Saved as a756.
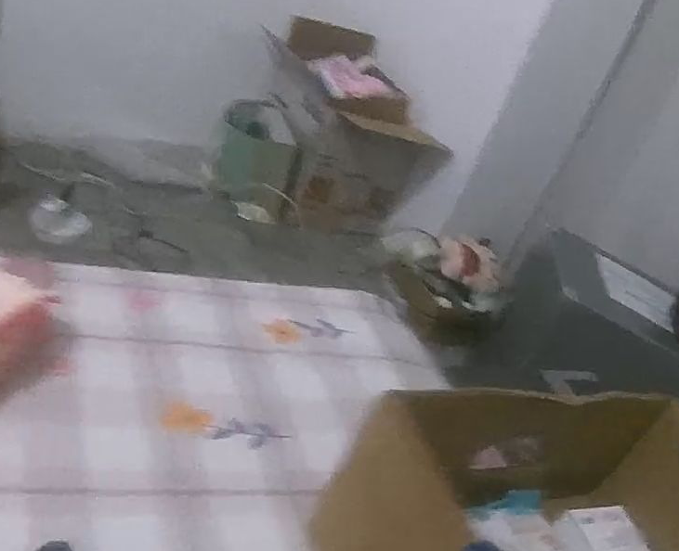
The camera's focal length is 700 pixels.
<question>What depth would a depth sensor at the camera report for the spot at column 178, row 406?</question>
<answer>Looks like 444 millimeters.</answer>
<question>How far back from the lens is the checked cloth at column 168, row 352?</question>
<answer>It's about 486 millimeters away.</answer>
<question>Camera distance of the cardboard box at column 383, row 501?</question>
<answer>I'd estimate 328 millimeters.</answer>
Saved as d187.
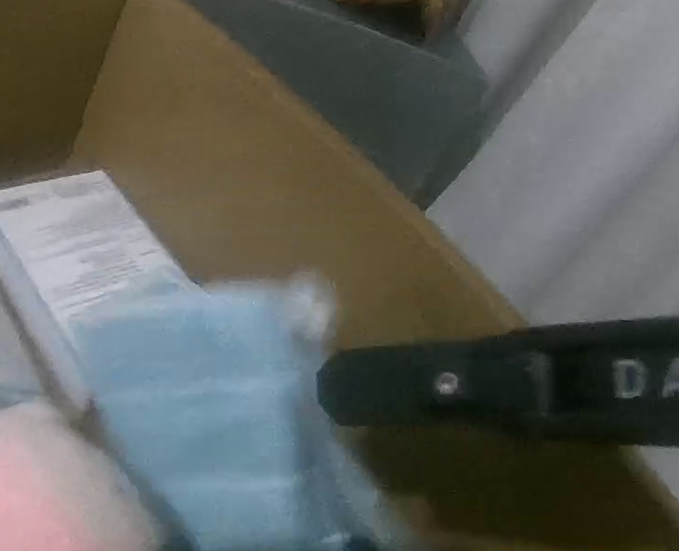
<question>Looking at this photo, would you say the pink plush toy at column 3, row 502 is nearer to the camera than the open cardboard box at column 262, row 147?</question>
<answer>yes</answer>
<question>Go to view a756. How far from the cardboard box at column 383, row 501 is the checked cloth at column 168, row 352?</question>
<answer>Looks like 223 millimeters.</answer>
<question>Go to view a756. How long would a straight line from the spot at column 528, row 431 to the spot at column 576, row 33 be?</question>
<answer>1321 millimeters or so.</answer>
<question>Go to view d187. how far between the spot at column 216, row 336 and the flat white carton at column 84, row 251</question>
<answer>Best guess: 137 millimeters.</answer>
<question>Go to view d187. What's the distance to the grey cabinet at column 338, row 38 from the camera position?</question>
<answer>Its depth is about 926 millimeters.</answer>
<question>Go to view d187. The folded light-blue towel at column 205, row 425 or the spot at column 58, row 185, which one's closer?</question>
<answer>The folded light-blue towel at column 205, row 425 is in front.</answer>
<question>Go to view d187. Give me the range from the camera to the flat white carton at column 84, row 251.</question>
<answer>Approximately 265 millimeters.</answer>
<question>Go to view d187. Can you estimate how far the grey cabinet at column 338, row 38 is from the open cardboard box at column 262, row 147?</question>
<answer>735 millimeters or so.</answer>
